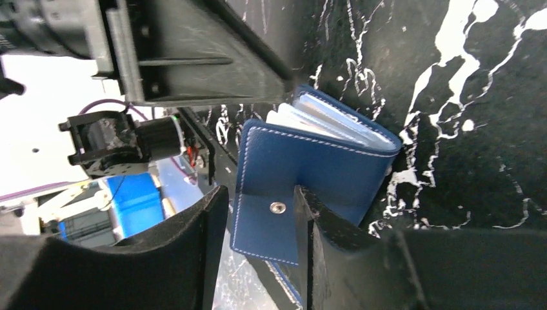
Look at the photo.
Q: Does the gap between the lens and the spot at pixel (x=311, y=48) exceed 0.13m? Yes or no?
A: Yes
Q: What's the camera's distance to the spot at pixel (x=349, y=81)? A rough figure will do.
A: About 0.16m
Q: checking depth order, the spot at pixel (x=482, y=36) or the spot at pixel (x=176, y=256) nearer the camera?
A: The spot at pixel (x=176, y=256)
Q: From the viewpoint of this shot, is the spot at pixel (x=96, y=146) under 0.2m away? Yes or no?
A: No
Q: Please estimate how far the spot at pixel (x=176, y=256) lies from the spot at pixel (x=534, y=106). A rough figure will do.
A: About 0.13m
